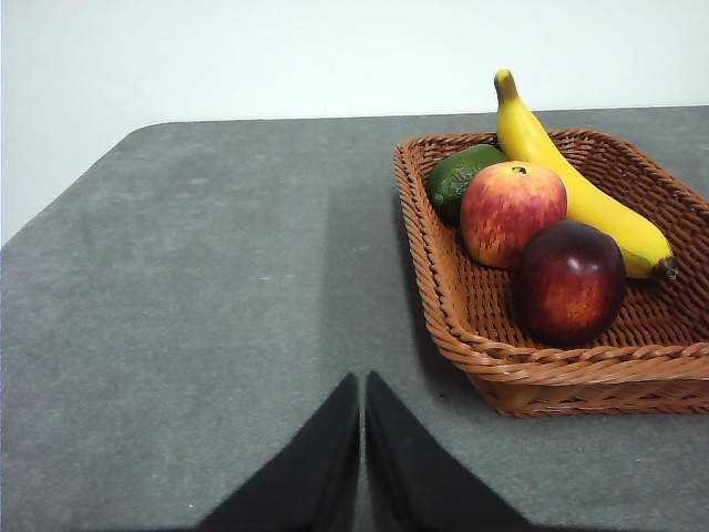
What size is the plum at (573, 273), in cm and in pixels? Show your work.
Real size ≈ 6.8 cm
Edges: (539, 339), (597, 230)
Size in the image = sqrt((597 - 539)^2 + (339 - 230)^2) = 123 px
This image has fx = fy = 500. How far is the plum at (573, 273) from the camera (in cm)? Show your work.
Depth = focal length * real size / size in the image = 500 * 6.8 / 123 = 27.6 cm
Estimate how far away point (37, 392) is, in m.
0.28
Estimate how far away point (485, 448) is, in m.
0.25
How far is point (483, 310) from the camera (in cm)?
32.0
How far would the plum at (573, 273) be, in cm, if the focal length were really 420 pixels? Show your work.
Depth = focal length * real size / size in the image = 420 * 6.8 / 123 = 23.2 cm
